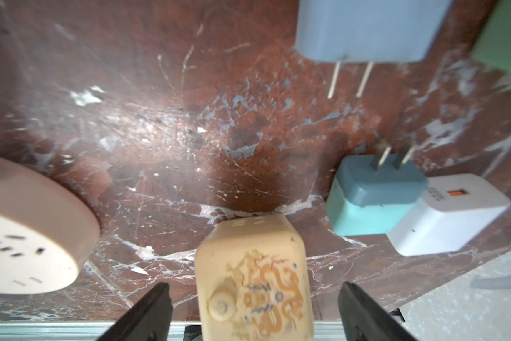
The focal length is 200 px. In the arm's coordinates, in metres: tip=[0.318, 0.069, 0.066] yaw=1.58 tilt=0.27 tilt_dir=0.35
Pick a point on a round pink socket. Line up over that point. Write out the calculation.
Round pink socket: pixel (25, 235)
Going straight down, the gripper lands at: (256, 289)
Offset right in the picture ≈ -0.118 m
Offset up in the picture ≈ 0.012 m
Picture right, in the arm's axes = (cos(yaw), sin(yaw)) = (cos(1.58), sin(1.58)) = (-0.009, 1.000)
Picture up, in the arm's axes = (-sin(yaw), cos(yaw)) = (-1.000, -0.009)
Move = offset right × picture right + offset up × picture up = -0.118 × (-0.009, 1.000) + 0.012 × (-1.000, -0.009) = (-0.011, -0.118) m
Goal = tip + move = (0.318, 0.069) + (-0.011, -0.118) = (0.307, -0.049) m
Distance to move = √((-0.011)² + (-0.118)²) = 0.119 m
Lined up before the move (within 0.02 m)? 0.119 ≥ 0.02, so no
